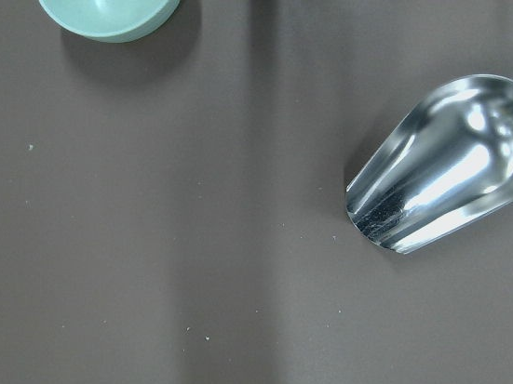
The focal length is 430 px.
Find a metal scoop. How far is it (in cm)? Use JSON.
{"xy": [443, 171], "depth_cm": 32.5}
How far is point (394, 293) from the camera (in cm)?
35.6
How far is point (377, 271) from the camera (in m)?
0.358
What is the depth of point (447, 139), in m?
0.323
